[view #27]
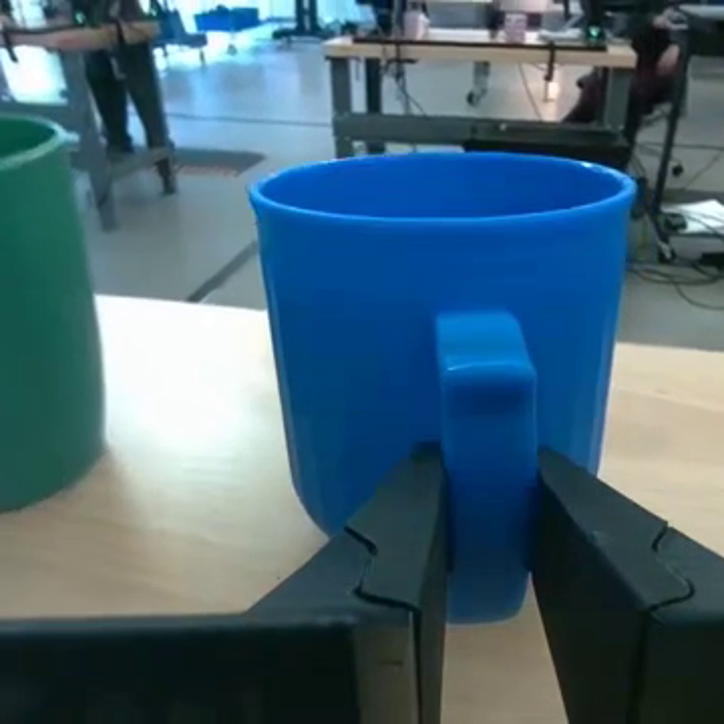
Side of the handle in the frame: right.
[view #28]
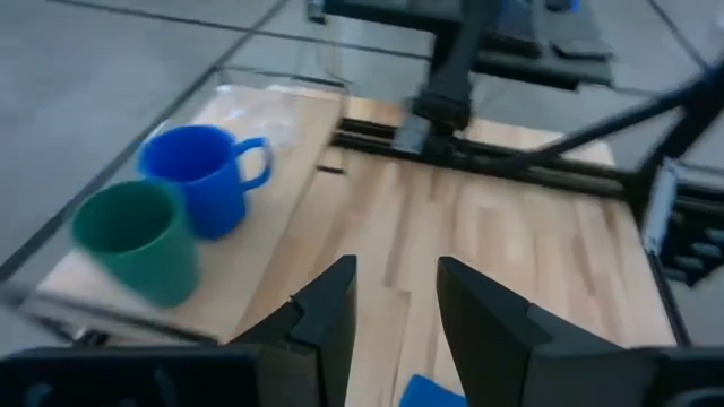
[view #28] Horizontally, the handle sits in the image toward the left.
